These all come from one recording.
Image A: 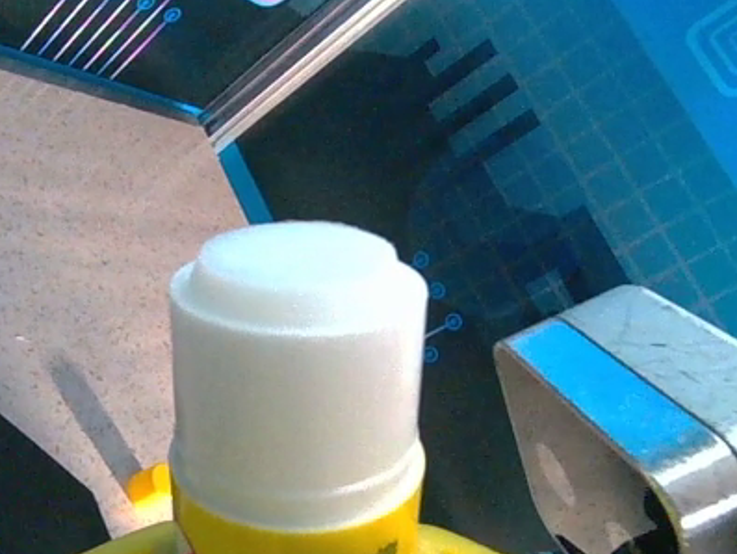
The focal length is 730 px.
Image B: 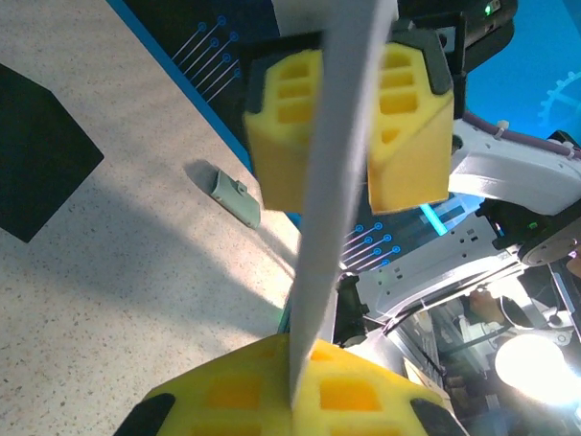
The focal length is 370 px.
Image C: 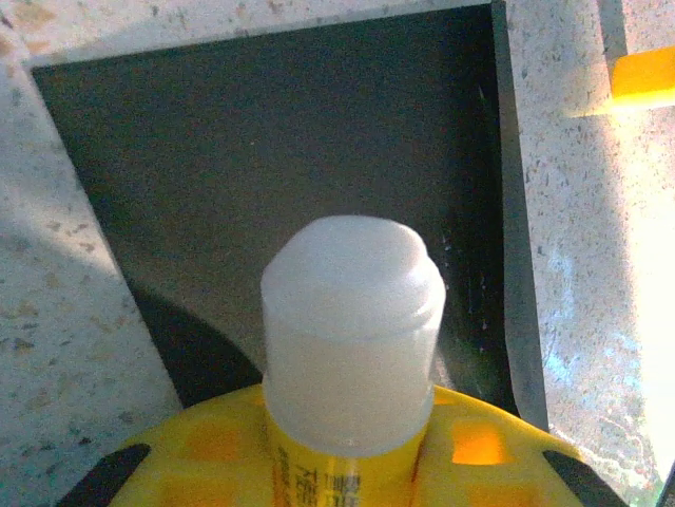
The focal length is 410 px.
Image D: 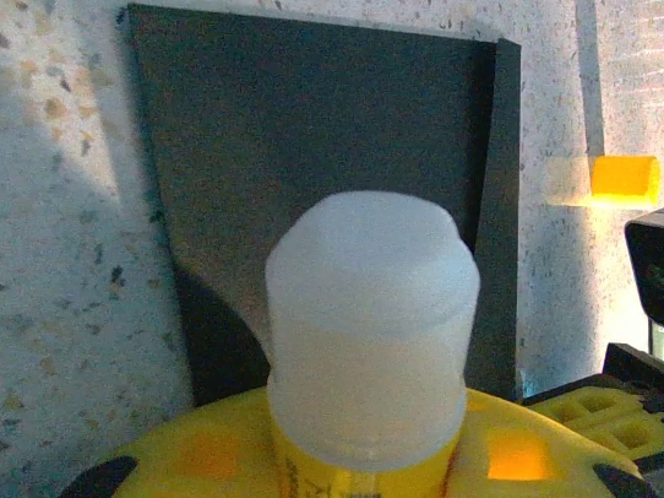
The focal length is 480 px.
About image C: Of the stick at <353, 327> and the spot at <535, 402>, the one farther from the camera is the spot at <535, 402>.
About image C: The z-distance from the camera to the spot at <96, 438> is 7.2 centimeters.
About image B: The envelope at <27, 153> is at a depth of 40.0 centimeters.
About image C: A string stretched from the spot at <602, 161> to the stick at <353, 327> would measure 20.5 centimeters.
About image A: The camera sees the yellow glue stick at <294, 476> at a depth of 5.9 centimeters.
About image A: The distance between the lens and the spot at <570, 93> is 71.9 centimeters.
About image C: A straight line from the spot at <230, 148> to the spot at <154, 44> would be 2.2 centimeters long.
